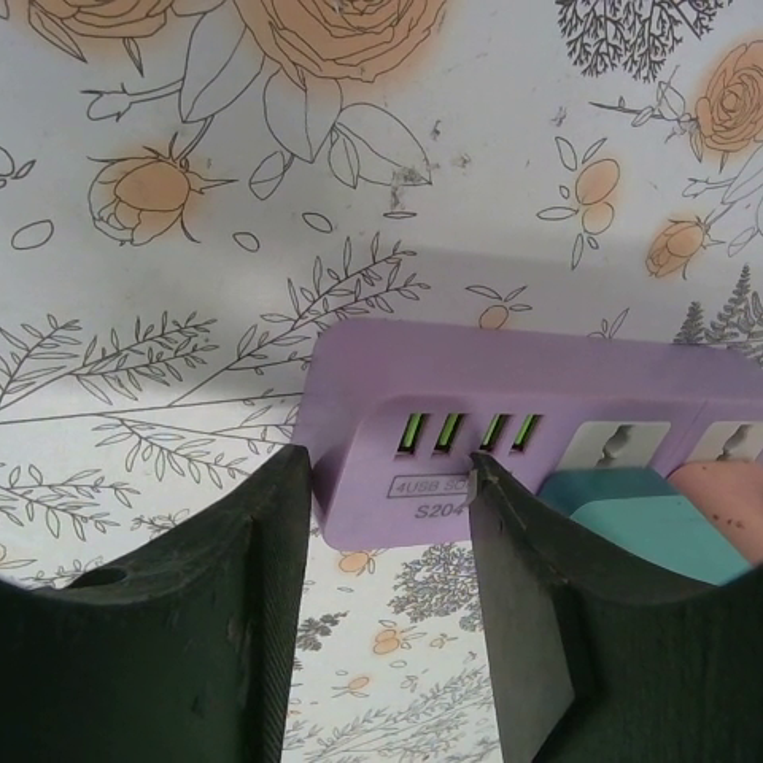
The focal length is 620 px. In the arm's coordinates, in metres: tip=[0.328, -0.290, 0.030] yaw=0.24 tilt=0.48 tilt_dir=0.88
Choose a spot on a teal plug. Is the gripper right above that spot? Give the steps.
Teal plug: pixel (630, 507)
Going straight down, the gripper lands at: (387, 461)
Gap right in the image: about 0.055 m
Gap up in the image: about -0.015 m
Image right, in the arm's axes = (cos(yaw), sin(yaw)) = (cos(0.24), sin(0.24)) = (0.971, 0.238)
Image up, in the arm's axes = (-sin(yaw), cos(yaw)) = (-0.238, 0.971)
Move = gap right * image right + gap up * image up = 0.055 * (0.971, 0.238) + (-0.015) * (-0.238, 0.971) = (0.057, -0.001) m
Goal = tip + move = (0.328, -0.290) + (0.057, -0.001) = (0.385, -0.291) m
Distance to move = sqrt(0.057^2 + (-0.001)^2) = 0.057 m
Lined up (within 0.02 m)? 0.057 >= 0.02, so no
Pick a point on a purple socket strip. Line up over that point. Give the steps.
Purple socket strip: pixel (379, 372)
Going straight down, the gripper lands at: (387, 461)
Gap right in the image: about -0.002 m
Gap up in the image: about 0.026 m
Image right, in the arm's axes = (cos(yaw), sin(yaw)) = (cos(0.24), sin(0.24)) = (0.971, 0.238)
Image up, in the arm's axes = (-sin(yaw), cos(yaw)) = (-0.238, 0.971)
Move = gap right * image right + gap up * image up = -0.002 * (0.971, 0.238) + 0.026 * (-0.238, 0.971) = (-0.008, 0.025) m
Goal = tip + move = (0.328, -0.290) + (-0.008, 0.025) = (0.320, -0.265) m
Distance to move = sqrt((-0.008)^2 + 0.025^2) = 0.026 m
Lined up before moving (within 0.02 m)? 0.026 >= 0.02, so no
